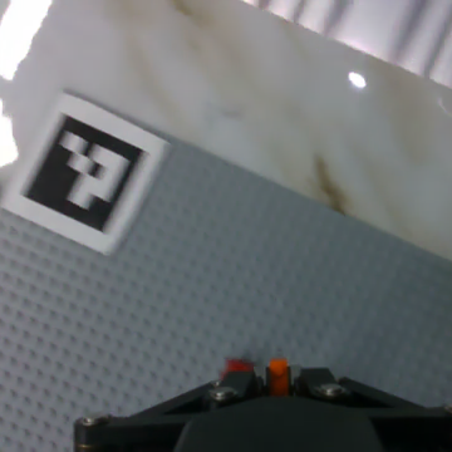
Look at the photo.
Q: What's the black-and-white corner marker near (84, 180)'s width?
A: 6.5 cm
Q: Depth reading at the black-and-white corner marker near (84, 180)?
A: 31.2 cm
